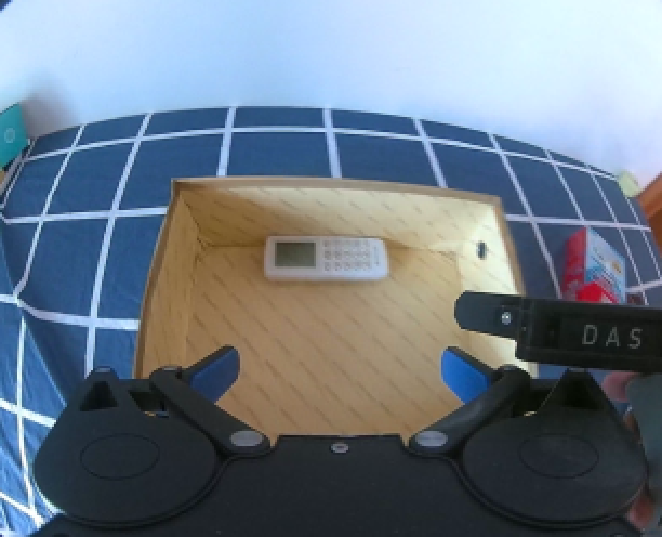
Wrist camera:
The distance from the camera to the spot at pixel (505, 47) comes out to 341 millimeters.
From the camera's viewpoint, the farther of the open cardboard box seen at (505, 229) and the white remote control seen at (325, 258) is the white remote control.
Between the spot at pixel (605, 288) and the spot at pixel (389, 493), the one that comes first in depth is the spot at pixel (389, 493).
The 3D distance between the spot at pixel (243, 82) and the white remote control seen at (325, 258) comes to 299 millimeters.
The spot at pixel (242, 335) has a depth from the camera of 301 millimeters.
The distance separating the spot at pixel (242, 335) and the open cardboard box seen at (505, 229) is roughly 280 millimeters.
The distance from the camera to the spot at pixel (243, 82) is 390 millimeters.
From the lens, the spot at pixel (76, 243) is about 323 millimeters away.
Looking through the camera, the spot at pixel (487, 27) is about 315 millimeters away.
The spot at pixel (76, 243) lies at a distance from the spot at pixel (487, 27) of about 660 millimeters.
